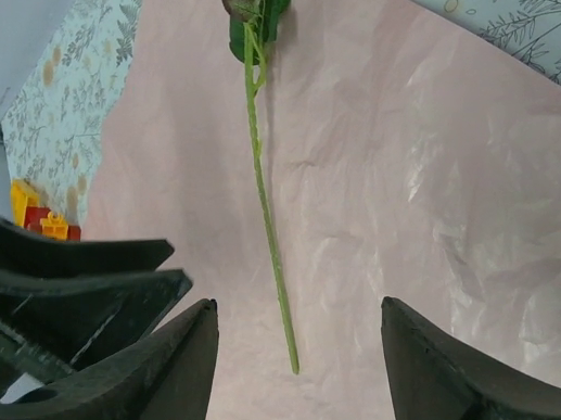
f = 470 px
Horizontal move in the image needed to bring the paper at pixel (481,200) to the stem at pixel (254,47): left.
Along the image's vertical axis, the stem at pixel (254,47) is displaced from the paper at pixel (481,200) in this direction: up.
